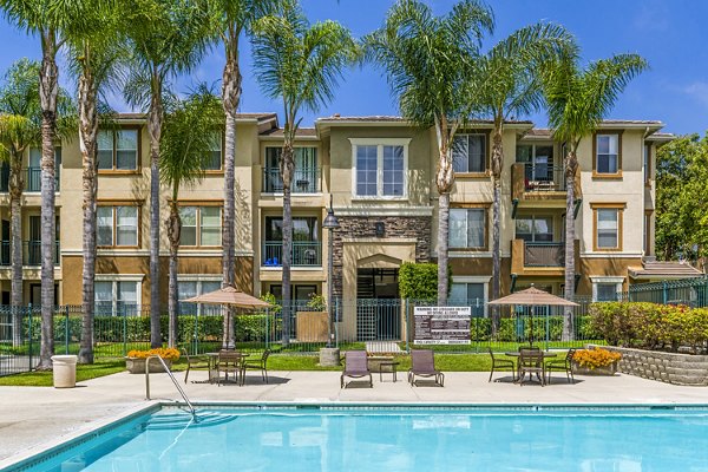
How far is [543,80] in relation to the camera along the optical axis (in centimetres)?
2684

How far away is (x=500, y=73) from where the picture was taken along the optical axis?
2478 centimetres

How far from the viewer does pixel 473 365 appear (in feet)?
68.6

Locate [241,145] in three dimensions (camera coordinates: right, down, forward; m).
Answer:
(-5.04, -4.04, 29.59)

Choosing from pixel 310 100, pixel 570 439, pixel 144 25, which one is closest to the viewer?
pixel 570 439

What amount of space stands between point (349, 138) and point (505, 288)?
9.68m

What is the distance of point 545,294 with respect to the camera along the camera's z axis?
60.3 feet

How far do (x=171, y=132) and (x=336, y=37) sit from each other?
7.31 meters

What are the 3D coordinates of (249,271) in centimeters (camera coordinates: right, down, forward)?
(-465, 160, 2942)

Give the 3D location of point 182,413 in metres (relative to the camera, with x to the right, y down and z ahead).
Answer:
(-3.44, 3.56, 13.25)

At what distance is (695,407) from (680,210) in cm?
3000

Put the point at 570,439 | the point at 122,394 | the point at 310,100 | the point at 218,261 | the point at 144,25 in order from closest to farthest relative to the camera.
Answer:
1. the point at 570,439
2. the point at 122,394
3. the point at 144,25
4. the point at 310,100
5. the point at 218,261

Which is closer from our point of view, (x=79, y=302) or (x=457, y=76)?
(x=457, y=76)

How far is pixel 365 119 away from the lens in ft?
95.2

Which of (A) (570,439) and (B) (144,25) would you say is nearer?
(A) (570,439)

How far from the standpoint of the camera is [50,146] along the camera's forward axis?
19172 mm

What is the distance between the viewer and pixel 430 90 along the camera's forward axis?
958 inches

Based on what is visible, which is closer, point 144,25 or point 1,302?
point 144,25

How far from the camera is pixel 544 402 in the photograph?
13969mm

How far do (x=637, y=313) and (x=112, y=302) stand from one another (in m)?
21.5

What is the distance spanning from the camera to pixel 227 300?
17250 mm

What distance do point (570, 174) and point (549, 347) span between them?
769cm

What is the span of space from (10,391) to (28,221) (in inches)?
731
